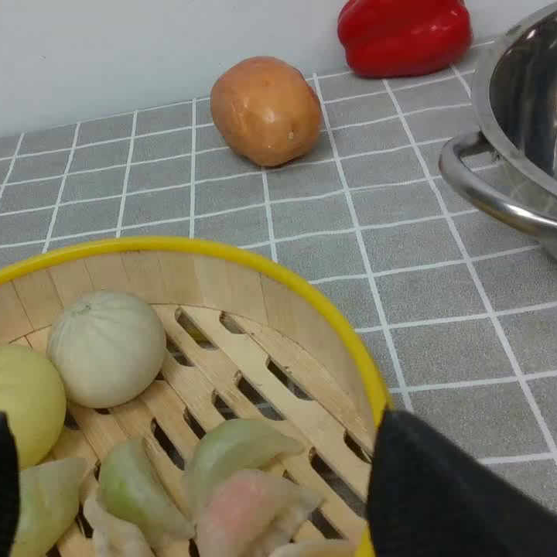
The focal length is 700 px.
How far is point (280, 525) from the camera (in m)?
0.237
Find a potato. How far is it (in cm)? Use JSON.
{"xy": [266, 113], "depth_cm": 42.4}
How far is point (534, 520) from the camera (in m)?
0.082
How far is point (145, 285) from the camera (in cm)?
33.9
